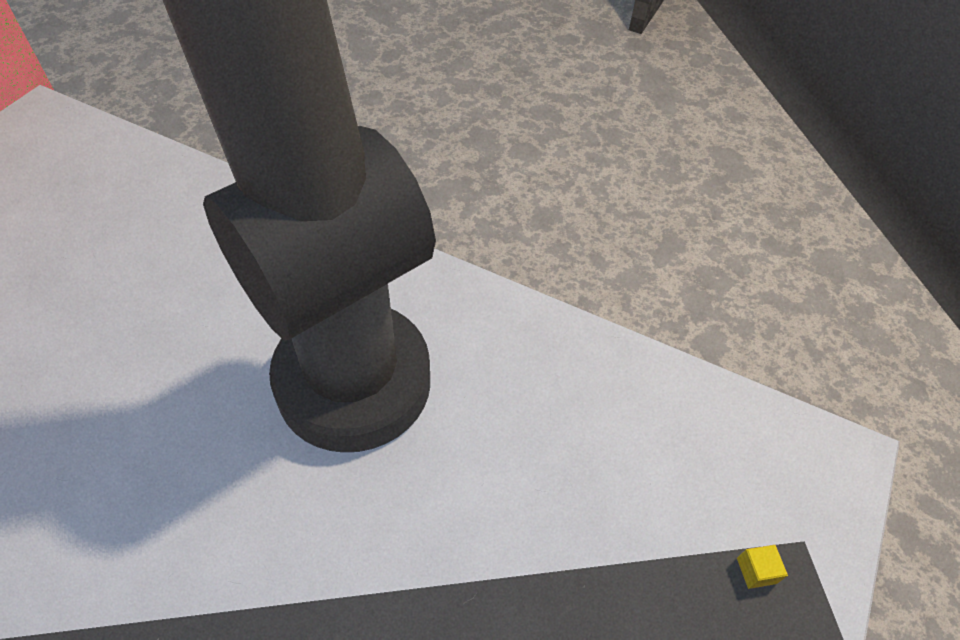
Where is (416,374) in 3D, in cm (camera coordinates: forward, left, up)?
(53.6, 4.8, -4.1)

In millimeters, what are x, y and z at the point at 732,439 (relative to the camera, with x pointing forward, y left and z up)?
(551, -197, -93)

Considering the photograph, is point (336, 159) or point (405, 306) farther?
point (405, 306)

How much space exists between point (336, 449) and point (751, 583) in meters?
0.30

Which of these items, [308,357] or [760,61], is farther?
[308,357]

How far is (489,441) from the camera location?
1.783 ft

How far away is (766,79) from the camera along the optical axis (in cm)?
10.6

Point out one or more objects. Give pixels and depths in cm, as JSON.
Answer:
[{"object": "cube", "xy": [762, 566], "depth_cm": 47.2}]

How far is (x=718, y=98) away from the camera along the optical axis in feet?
6.74

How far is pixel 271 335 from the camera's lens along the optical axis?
0.59 m

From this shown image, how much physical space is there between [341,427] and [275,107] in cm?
25.0

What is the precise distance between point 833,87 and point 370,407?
1.497 feet

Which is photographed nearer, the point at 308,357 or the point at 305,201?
the point at 305,201

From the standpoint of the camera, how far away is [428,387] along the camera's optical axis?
0.55 m

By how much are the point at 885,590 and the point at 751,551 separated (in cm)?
98.5

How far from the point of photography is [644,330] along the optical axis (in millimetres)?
1558

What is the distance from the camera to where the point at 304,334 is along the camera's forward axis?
457 millimetres

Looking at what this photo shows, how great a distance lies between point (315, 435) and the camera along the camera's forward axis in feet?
1.69
